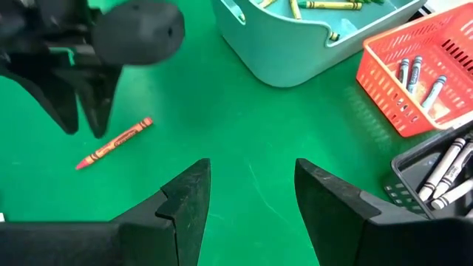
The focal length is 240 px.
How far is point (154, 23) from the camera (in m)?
0.147
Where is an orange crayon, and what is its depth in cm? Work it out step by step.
Position in the image: (126, 136)
Edge pixels: (76, 169), (151, 119)
Apparent size = √((151 − 76)² + (169 − 119)²) = 90 px
True size ≈ 9.4 cm
Distance = focal length × true size / apparent size = 240 × 9.4 / 90 = 25.1 cm
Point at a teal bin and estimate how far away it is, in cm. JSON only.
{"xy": [283, 46], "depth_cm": 21.1}
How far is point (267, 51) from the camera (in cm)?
22.9
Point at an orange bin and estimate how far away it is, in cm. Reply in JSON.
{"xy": [436, 37], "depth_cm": 29.9}
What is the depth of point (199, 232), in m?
0.084
